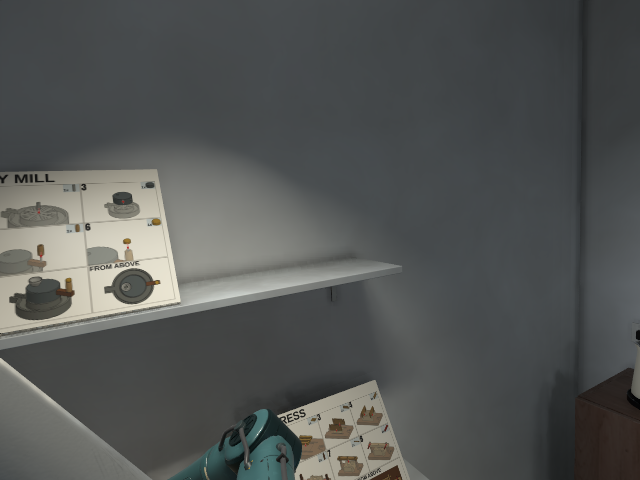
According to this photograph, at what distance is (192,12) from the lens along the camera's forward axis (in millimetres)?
878

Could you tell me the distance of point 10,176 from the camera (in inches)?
27.27

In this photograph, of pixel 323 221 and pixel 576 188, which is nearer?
pixel 323 221

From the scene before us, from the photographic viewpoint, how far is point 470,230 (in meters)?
1.38

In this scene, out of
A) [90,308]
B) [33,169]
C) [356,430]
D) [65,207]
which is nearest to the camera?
[90,308]

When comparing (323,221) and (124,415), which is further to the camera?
(323,221)

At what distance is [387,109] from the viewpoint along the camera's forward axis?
116.6 centimetres

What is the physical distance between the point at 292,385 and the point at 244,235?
0.45m

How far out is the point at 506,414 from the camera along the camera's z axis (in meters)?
1.56

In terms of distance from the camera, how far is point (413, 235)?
4.105 ft

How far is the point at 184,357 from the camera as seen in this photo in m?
0.92

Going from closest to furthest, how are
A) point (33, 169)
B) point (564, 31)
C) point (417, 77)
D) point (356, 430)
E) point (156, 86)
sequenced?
point (33, 169) → point (156, 86) → point (356, 430) → point (417, 77) → point (564, 31)

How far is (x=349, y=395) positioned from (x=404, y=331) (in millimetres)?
311

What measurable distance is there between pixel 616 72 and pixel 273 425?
6.224ft

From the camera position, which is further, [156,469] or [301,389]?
[301,389]

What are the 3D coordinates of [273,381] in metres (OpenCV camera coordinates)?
(-0.127, 0.387, 1.039)

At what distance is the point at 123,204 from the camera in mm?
752

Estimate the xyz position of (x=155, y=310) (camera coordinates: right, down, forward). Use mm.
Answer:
(-296, 127, 683)

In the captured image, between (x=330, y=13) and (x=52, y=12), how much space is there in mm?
658

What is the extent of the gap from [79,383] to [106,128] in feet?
1.80

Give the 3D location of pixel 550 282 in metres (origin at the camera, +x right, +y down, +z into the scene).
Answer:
(1.003, 0.185, 1.652)

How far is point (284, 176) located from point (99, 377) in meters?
0.64

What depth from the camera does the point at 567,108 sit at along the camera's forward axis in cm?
162.9
